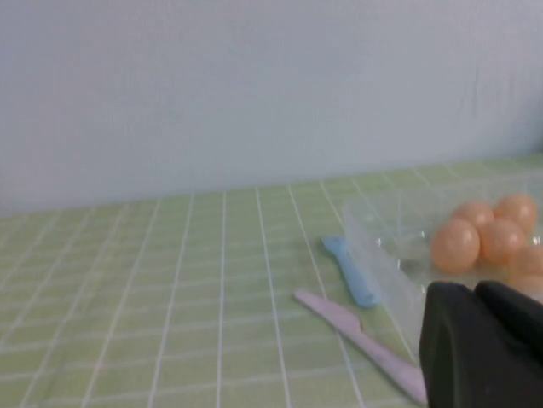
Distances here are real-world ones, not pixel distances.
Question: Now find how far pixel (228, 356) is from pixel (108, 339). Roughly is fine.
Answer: 11 centimetres

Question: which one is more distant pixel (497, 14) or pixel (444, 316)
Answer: pixel (497, 14)

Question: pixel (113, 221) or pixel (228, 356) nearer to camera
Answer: pixel (228, 356)

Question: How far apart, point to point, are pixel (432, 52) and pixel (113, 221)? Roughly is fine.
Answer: 49 centimetres

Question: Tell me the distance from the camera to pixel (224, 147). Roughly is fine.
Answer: 73 centimetres

